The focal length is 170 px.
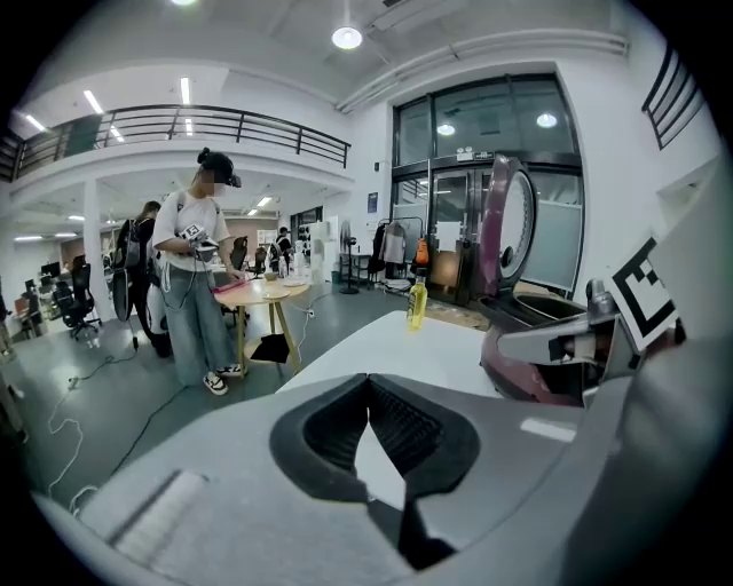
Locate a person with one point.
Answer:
[195,275]

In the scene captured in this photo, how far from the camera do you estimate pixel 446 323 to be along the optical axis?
62.2cm

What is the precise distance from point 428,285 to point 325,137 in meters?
4.282

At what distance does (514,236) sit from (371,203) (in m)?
3.896

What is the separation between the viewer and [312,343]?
5.611 feet

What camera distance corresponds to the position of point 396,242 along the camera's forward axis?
3.363 metres

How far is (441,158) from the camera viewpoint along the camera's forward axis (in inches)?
102.03

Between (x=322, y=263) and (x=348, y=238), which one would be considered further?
(x=322, y=263)

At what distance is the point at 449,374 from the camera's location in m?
0.347

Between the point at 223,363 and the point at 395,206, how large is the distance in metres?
4.042

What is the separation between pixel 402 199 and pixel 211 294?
3870 millimetres

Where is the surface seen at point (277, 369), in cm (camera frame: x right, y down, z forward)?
(-71.2, 63.1, 126.7)

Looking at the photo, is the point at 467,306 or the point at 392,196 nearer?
the point at 467,306

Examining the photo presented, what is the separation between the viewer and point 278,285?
1.069 meters

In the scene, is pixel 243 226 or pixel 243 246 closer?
pixel 243 246

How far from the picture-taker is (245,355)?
99.6 centimetres

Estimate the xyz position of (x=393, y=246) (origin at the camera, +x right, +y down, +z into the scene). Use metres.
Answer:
(0.574, -0.919, 3.369)

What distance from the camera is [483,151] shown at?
205.0cm
